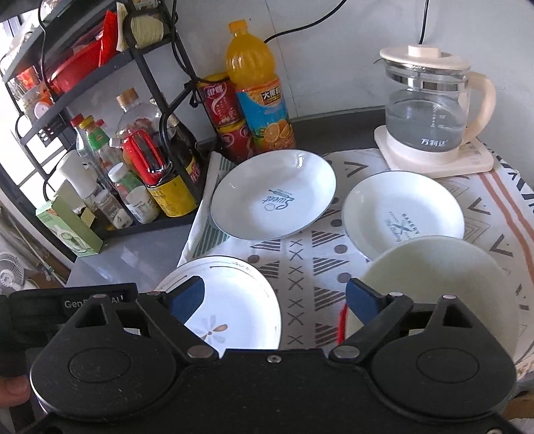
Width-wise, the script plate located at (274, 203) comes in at 20.1 cm.
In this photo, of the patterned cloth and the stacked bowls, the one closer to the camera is the stacked bowls.
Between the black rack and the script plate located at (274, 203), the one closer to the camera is the black rack.
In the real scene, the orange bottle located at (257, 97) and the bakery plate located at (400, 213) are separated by 29.3 cm, point to point.
